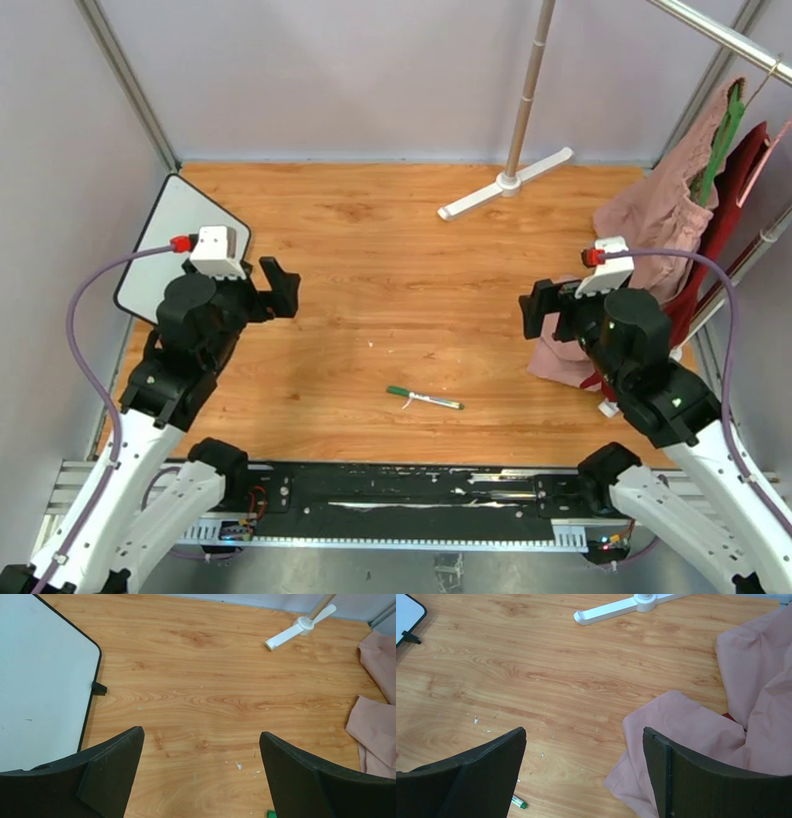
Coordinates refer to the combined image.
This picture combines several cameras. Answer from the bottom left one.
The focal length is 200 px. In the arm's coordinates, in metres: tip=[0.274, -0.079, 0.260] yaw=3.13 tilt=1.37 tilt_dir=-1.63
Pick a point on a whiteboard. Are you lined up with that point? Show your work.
Whiteboard: pixel (42, 678)
Spot straight below the gripper: (171, 781)
Error right in the image ~ -0.206 m
Error up in the image ~ 0.116 m
Image right, in the arm's axes = (cos(yaw), sin(yaw)) = (cos(3.13), sin(3.13)) = (-1.000, 0.012)
Image up, in the arm's axes = (-sin(yaw), cos(yaw)) = (-0.012, -1.000)
Move = error right * image right + error up * image up = -0.206 * (-1.000, 0.012) + 0.116 * (-0.012, -1.000) = (0.205, -0.118) m
Target = tip + move = (0.274, -0.079) + (0.205, -0.118) = (0.479, -0.197) m
Distance to move = sqrt(0.205**2 + (-0.118)**2) = 0.237 m
Lined up (within 0.02 m)? 0.237 >= 0.02, so no
